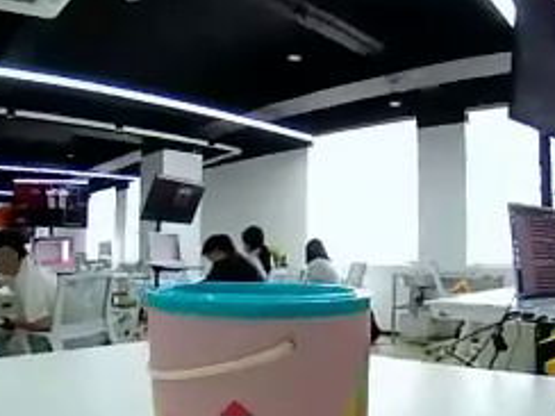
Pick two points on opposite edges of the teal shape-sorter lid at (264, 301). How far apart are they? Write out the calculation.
Actual span ≈ 17.5 cm
Endpoints: (146, 301), (367, 301)
Span in the image = 367 − 146 = 221 px
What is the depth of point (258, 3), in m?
3.208
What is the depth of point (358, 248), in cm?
563.4
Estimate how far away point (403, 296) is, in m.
4.674
